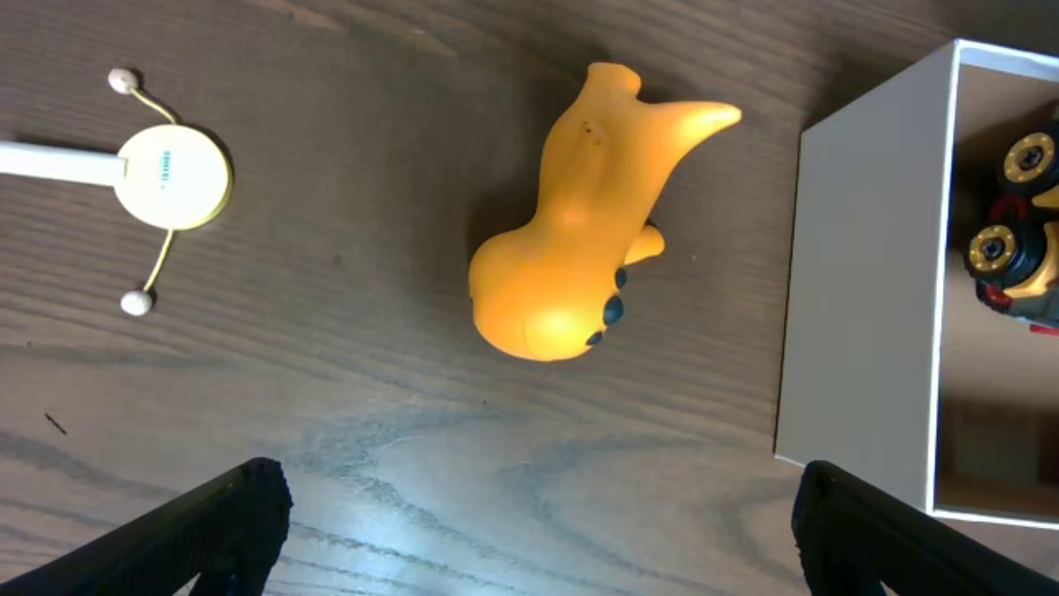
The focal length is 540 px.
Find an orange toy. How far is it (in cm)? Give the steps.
Position in the image: (546, 267)
Edge pixels: (507, 352), (658, 105)
Size in the image = sqrt((658 - 507)**2 + (352 - 105)**2) = 289 px
Physical size ~ 12.8 cm
Distance = focal length * physical size / size in the image = 540 * 12.8 / 289 = 23.9 cm
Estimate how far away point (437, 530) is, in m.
0.269
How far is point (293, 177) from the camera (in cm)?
27.2
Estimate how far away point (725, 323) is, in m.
0.296
